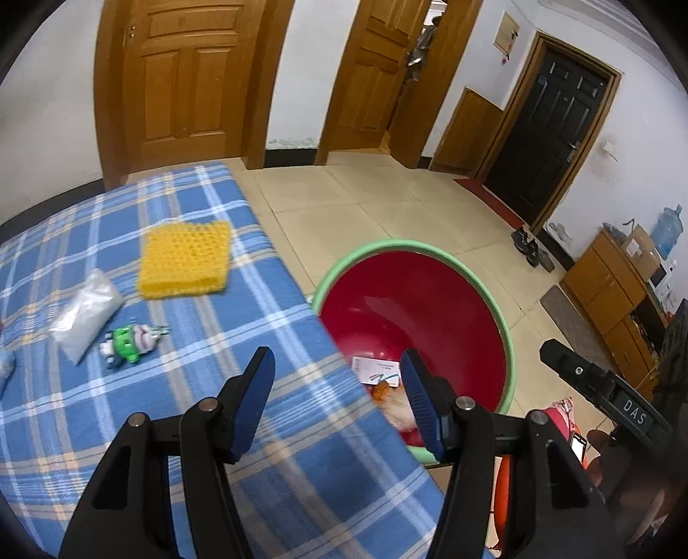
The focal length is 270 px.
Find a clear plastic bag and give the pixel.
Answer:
(86, 314)

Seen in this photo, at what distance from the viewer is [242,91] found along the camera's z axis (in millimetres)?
1165

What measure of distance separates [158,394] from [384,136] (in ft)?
8.681

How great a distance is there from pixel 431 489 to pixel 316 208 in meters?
1.286

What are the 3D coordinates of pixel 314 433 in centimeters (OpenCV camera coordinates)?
(-1.7, 9.3, 14.6)

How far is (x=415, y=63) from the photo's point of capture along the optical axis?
5.379 ft

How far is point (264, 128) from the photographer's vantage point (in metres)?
1.249

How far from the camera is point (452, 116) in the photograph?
5.819ft

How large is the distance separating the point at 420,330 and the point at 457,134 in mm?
2301

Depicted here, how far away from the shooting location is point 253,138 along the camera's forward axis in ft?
4.175

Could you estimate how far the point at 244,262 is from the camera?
0.716ft

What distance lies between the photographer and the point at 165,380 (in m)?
0.139

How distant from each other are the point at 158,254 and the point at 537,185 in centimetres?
289.1

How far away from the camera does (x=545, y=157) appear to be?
1.762 m

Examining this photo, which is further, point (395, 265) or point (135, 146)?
point (135, 146)

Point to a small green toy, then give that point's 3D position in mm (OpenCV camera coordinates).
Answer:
(129, 342), at (-140, 38, 131)

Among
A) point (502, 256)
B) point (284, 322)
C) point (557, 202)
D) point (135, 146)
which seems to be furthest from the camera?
point (557, 202)

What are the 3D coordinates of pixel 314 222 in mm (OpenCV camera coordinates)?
(-121, -291, 1215)

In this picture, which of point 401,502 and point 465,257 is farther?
point 465,257
